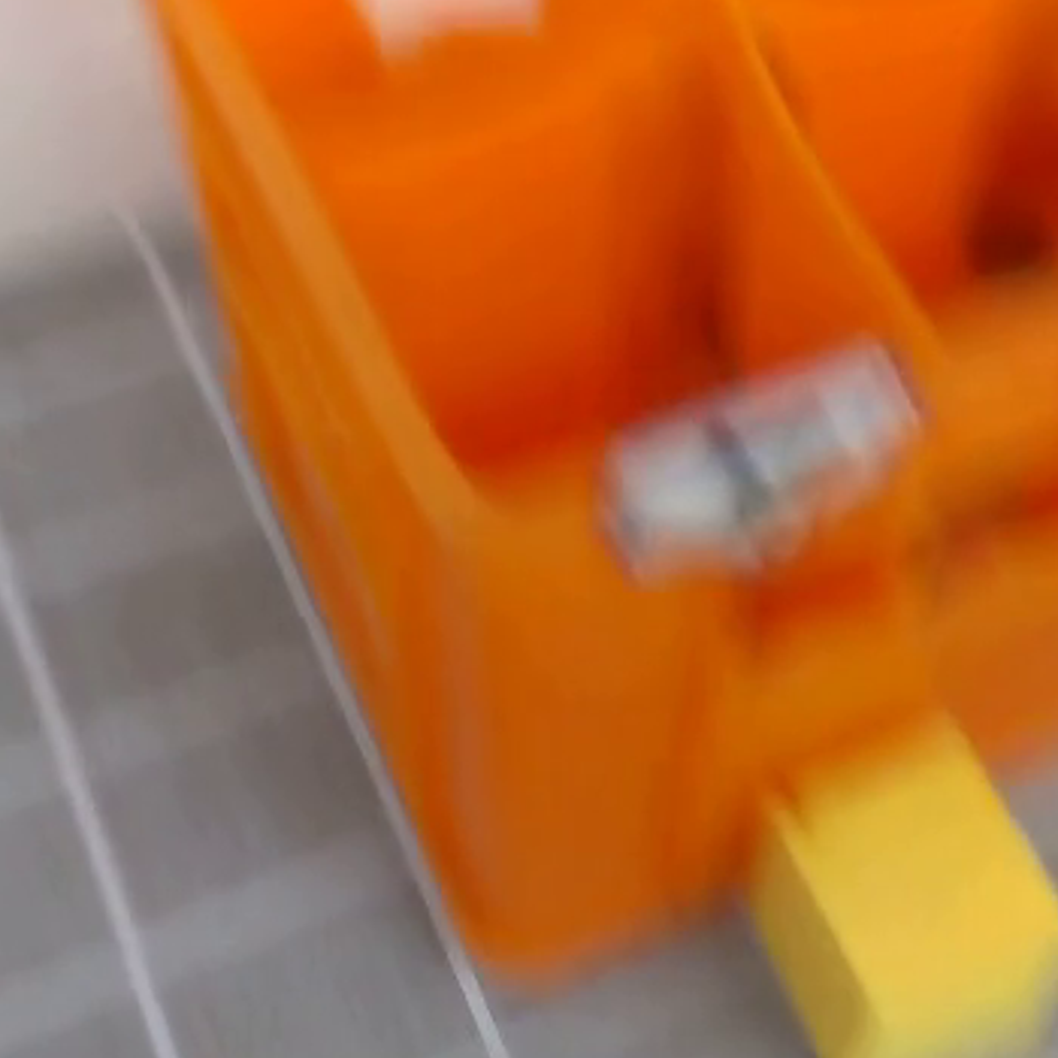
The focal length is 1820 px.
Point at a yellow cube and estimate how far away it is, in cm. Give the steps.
Pixel: (914, 926)
Endpoints: (784, 983), (1035, 857)
Apparent span = √((1035 − 784)² + (983 − 857)²) = 281 px
Real span ≈ 4.7 cm
Distance from the camera = focal length × real span ÷ apparent span = 1820 × 4.7 ÷ 281 = 30.4 cm
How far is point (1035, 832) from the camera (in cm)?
33.0
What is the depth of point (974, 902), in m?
0.282
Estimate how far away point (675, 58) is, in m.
0.266
